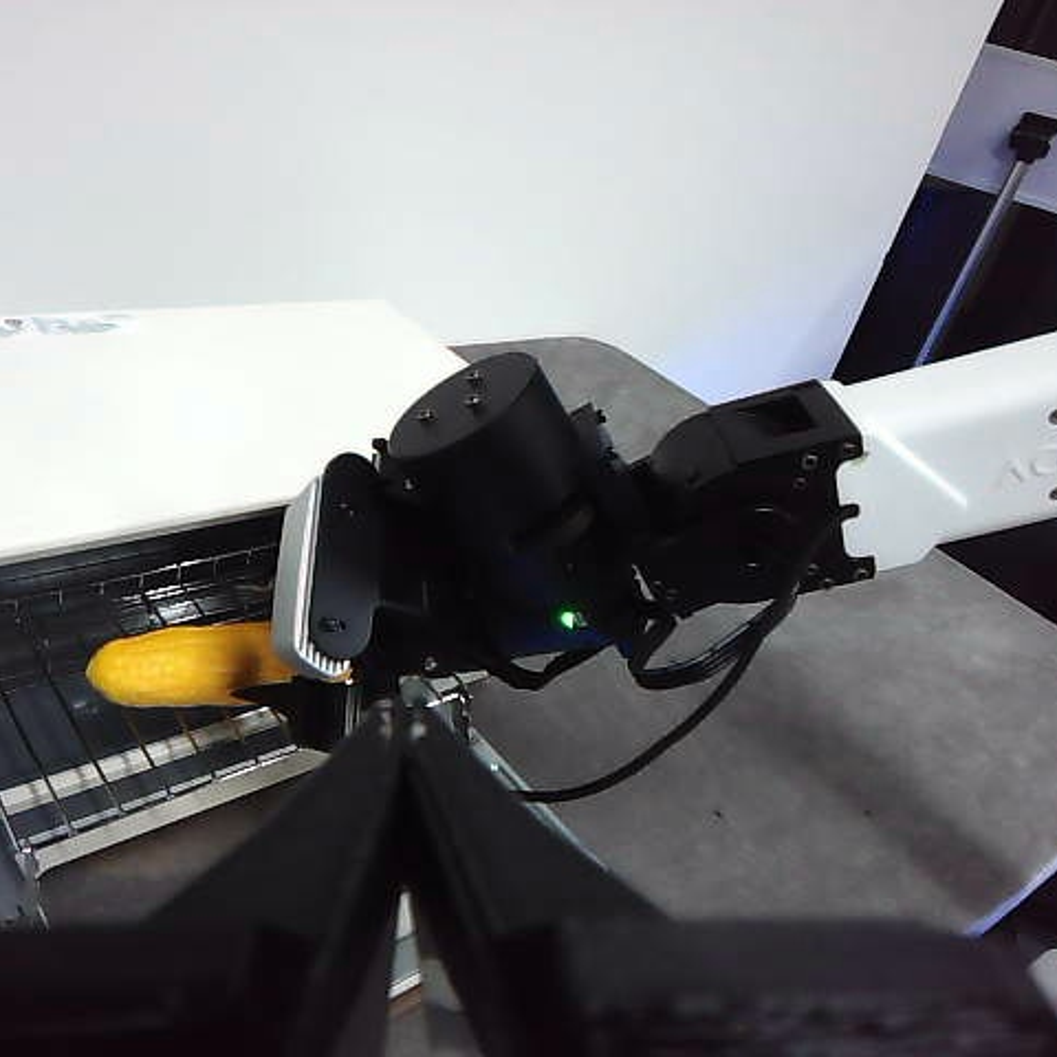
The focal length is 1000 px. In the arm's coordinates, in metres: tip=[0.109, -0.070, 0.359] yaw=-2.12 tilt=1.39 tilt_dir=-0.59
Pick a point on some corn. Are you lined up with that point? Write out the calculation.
Corn: at (188, 666)
Where the gripper would land if lowered straight down: below the picture
Error right in the picture ≈ -0.051 m
Error up in the picture ≈ 0.238 m
Picture right, in the arm's axes = (cos(yaw), sin(yaw)) = (cos(-2.12), sin(-2.12)) = (-0.522, -0.853)
Picture up, in the arm's axes = (-sin(yaw), cos(yaw)) = (0.853, -0.522)
Move = error right × picture right + error up × picture up = -0.051 × (-0.522, -0.853) + 0.238 × (0.853, -0.522) = (0.230, -0.081) m
Goal = tip + move = (0.109, -0.070) + (0.230, -0.081) = (0.339, -0.151) m
Distance to move = √(0.230² + (-0.081)²) = 0.244 m
Lined up (within 0.02 m)? 0.244 ≥ 0.02, so no
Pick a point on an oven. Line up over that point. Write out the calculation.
Oven: at (122, 419)
Where the gripper would land if lowered straight down: below the picture
Error right in the picture ≈ -0.106 m
Error up in the picture ≈ 0.342 m
Picture right, in the arm's axes = (cos(yaw), sin(yaw)) = (cos(-2.12), sin(-2.12)) = (-0.522, -0.853)
Picture up, in the arm's axes = (-sin(yaw), cos(yaw)) = (0.853, -0.522)
Move = error right × picture right + error up × picture up = -0.106 × (-0.522, -0.853) + 0.342 × (0.853, -0.522) = (0.347, -0.088) m
Goal = tip + move = (0.109, -0.070) + (0.347, -0.088) = (0.456, -0.158) m
Distance to move = √(0.347² + (-0.088)²) = 0.358 m
Lined up to begin with (within 0.02 m)? 0.358 ≥ 0.02, so no
